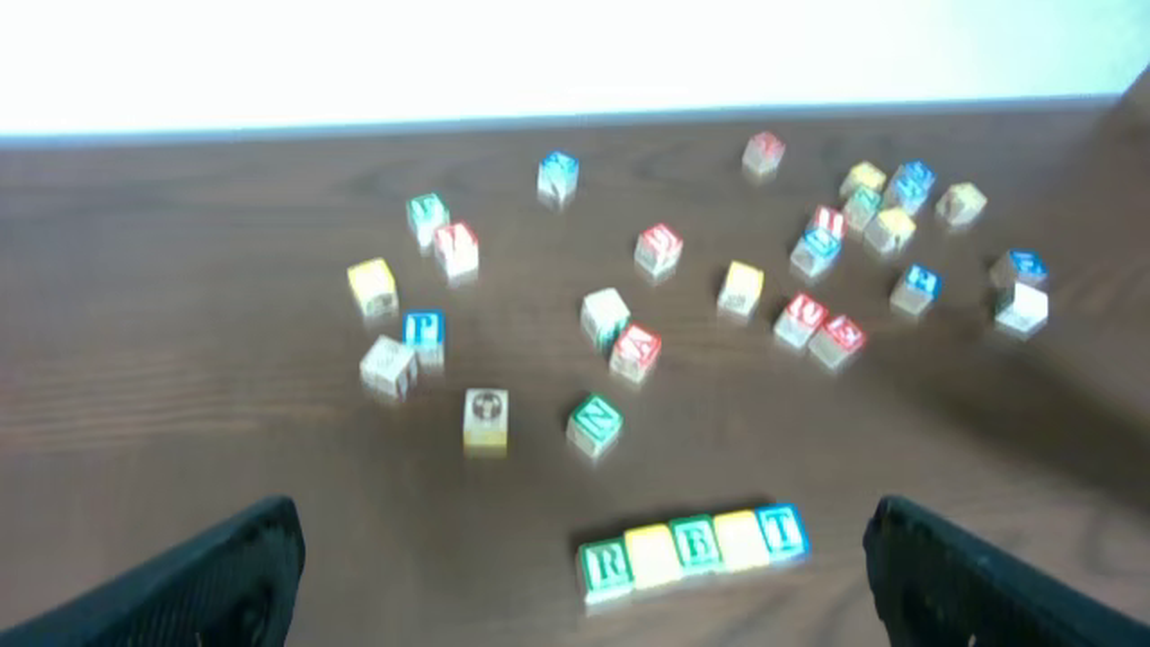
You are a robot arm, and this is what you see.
Work out how far the block at (597, 419) is from the red-lettered cube at (636, 344). Answer in a sentence.

In the real scene, the block at (597, 419) and the red-lettered cube at (636, 344) are separated by 0.074 m, point to point.

Set the gripper width for the block at (597, 419): how wide is it? Answer in a sentence.

A grasp on the block at (597, 419) requires a jaw opening of about 0.035 m.

Looking at the red-lettered cube at (636, 344), how wide is it? Answer in a sentence.

To grasp the red-lettered cube at (636, 344), the gripper must open about 0.035 m.

What's the camera depth reading for the red-lettered cube at (636, 344)? Answer in a sentence.

The range from the camera to the red-lettered cube at (636, 344) is 0.458 m.

Where along the depth axis is the block at (597, 419), counting from the camera? Answer in a sentence.

The camera sees the block at (597, 419) at a depth of 0.417 m.

